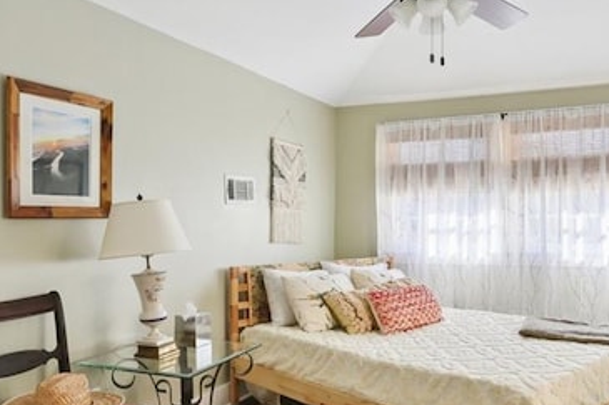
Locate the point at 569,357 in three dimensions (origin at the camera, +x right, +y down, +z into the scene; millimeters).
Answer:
(1355, 791, 2522)

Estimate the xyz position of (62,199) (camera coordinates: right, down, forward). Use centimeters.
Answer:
(-114, -1, 268)

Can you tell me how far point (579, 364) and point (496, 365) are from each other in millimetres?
414

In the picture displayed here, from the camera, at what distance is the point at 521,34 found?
391 cm

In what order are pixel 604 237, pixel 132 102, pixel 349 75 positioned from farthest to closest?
pixel 349 75
pixel 604 237
pixel 132 102

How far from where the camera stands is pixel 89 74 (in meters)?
2.84

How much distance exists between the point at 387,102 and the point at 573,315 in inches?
96.6

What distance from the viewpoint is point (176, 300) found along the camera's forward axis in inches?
129

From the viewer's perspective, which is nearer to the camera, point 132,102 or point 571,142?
point 132,102

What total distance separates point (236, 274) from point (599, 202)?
279 cm

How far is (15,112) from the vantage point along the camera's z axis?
2.49m

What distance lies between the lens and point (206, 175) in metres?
3.55

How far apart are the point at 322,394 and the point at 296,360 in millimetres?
295

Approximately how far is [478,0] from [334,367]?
2001 millimetres

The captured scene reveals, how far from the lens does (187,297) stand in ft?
11.1

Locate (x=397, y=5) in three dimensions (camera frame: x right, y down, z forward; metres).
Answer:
(0.39, -0.81, 2.19)

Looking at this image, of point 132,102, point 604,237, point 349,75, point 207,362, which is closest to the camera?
point 207,362

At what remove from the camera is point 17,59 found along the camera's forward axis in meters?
2.53

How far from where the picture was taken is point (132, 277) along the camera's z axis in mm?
2817

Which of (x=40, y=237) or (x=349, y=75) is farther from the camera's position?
(x=349, y=75)

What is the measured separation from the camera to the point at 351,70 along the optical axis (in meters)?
4.63

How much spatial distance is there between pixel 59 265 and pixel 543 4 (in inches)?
137
